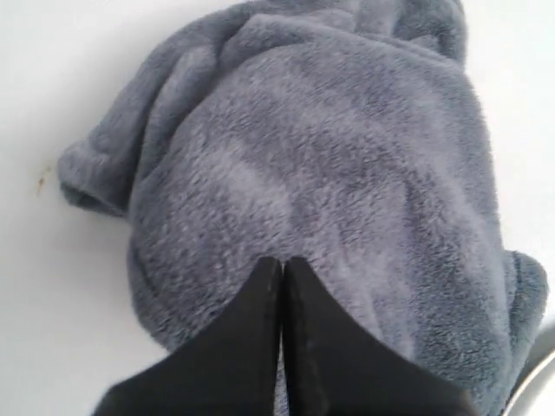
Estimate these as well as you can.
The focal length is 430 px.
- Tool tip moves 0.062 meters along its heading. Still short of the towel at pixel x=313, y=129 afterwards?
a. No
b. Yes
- b
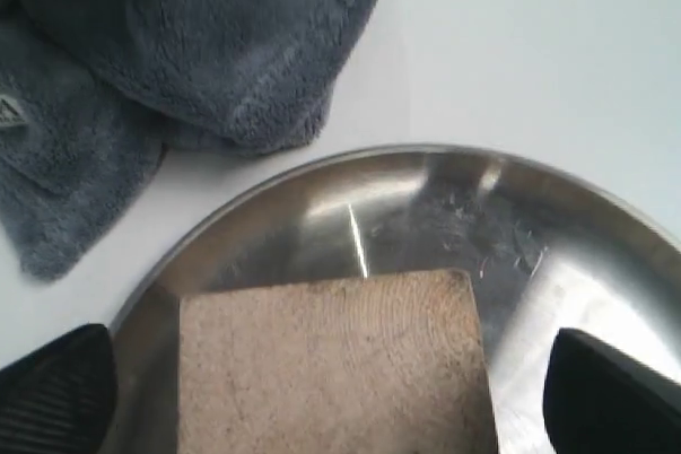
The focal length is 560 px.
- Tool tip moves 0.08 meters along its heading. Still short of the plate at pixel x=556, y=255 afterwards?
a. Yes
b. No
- a
